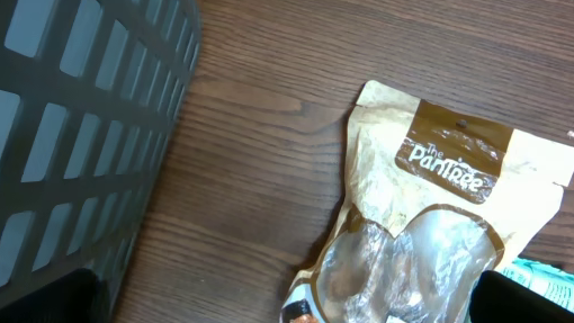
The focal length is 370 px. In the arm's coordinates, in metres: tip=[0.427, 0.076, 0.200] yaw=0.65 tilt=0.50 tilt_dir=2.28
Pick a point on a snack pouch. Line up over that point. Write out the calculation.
Snack pouch: pixel (457, 179)
Where the gripper would land: (283, 214)
Gap right in the picture: about 0.125 m
Gap up in the picture: about 0.031 m
Picture right, in the arm's axes = (cos(yaw), sin(yaw)) = (cos(0.65), sin(0.65)) = (0.796, 0.605)
Picture up, in the arm's axes = (-sin(yaw), cos(yaw)) = (-0.605, 0.796)
Move = gap right * picture right + gap up * picture up = 0.125 * (0.796, 0.605) + 0.031 * (-0.605, 0.796) = (0.081, 0.100) m
Target = tip + move = (0.427, 0.076) + (0.081, 0.100) = (0.508, 0.176) m
Length of the move = sqrt(0.081^2 + 0.100^2) = 0.129 m
Already lined up (within 0.02 m)? 0.129 >= 0.02, so no
